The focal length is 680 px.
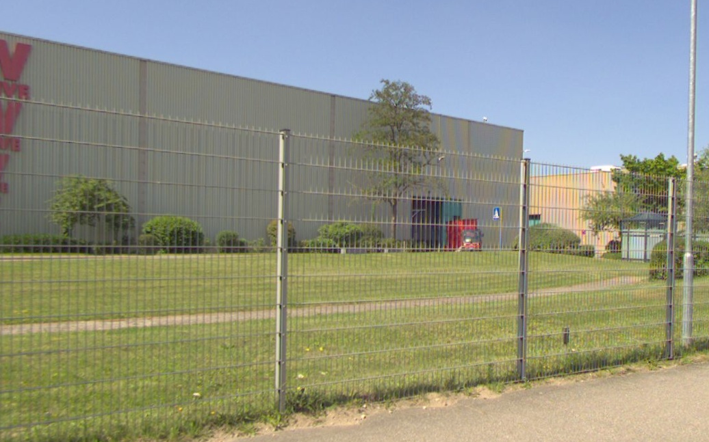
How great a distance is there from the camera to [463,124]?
6307cm

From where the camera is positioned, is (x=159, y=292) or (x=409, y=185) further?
(x=409, y=185)

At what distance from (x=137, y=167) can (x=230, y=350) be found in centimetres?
4033

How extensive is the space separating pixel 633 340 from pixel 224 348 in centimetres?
469

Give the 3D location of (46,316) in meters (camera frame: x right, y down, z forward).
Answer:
(-4.38, 1.33, 9.97)

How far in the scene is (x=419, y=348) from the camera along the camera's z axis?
23.8ft

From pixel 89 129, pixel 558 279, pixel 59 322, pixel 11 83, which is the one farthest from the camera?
pixel 89 129

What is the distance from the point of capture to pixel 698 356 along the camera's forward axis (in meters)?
7.62

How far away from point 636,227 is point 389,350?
2.95 meters

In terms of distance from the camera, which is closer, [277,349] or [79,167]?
[277,349]

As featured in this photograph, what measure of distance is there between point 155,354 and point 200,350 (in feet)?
1.51

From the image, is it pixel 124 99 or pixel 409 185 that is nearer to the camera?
pixel 124 99

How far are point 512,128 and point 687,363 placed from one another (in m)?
62.1

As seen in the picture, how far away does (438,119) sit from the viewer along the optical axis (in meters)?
61.2

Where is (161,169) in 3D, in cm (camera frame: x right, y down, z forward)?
(-1266, -328, 4577)

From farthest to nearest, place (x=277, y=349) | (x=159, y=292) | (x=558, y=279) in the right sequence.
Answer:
1. (x=558, y=279)
2. (x=159, y=292)
3. (x=277, y=349)

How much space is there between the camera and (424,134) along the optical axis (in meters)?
49.6

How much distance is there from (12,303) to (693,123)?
417 inches

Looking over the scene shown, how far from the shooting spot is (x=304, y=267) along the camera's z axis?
19.0 meters

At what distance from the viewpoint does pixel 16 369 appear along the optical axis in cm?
573

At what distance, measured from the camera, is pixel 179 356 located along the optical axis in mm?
6486

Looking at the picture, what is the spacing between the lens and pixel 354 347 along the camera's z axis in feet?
23.8

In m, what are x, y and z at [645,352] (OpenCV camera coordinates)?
(3.24, 1.41, 7.32)
